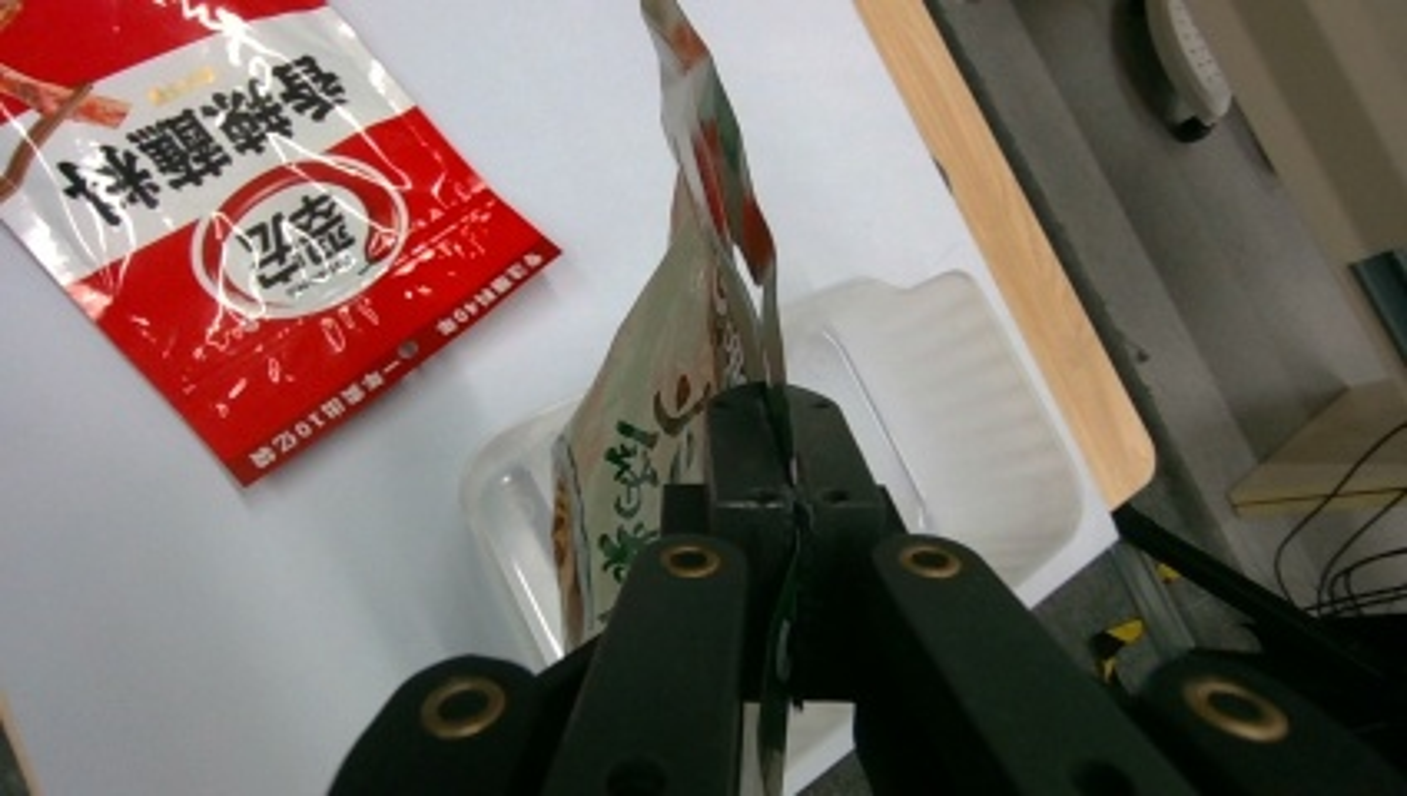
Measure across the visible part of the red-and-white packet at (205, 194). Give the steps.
Real size ≈ 15.8 cm
Endpoints: (84, 307), (364, 48)
Size in pixels = √((364 - 84)² + (307 - 48)²) = 381 px
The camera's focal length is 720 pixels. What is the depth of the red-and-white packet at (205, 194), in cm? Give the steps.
Depth = focal length · real size / size in pixels = 720 · 15.8 / 381 = 29.9 cm
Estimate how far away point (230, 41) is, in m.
0.295
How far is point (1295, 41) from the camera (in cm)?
108.0
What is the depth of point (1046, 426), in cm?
31.6
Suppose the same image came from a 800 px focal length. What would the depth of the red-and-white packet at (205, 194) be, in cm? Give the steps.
Depth = focal length · real size / size in pixels = 800 · 15.8 / 381 = 33.2 cm
